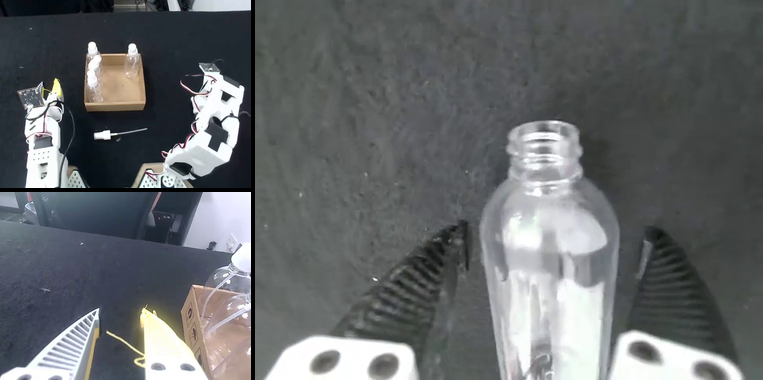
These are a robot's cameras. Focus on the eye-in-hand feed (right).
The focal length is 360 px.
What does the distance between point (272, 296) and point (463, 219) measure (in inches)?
3.79

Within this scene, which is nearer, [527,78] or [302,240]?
[527,78]

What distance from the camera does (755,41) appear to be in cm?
10.2

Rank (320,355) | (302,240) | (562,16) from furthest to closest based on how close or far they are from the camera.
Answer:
(302,240), (562,16), (320,355)

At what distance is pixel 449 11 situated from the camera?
10.1 centimetres

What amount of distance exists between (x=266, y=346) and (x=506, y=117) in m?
0.166

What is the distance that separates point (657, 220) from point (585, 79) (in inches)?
2.32

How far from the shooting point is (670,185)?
12.4 centimetres

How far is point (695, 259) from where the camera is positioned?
0.454ft

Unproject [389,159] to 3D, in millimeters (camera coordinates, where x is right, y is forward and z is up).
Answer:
(-39, 123, 10)

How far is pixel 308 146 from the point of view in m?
0.123

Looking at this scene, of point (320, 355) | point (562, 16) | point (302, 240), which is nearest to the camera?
point (320, 355)

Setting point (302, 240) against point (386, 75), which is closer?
point (386, 75)

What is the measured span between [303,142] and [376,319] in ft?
0.223

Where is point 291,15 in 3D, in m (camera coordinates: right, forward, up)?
(-0.060, 0.103, 0.049)

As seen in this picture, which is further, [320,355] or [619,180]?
[619,180]

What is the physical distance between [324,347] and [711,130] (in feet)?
0.402

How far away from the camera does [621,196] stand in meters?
0.128

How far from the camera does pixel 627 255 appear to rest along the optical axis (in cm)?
14.0

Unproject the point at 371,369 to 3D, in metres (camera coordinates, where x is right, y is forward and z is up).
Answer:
(-0.027, 0.074, -0.037)

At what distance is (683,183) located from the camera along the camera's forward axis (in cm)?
12.4

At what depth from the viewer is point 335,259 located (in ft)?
0.482

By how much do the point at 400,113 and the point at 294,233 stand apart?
0.227ft
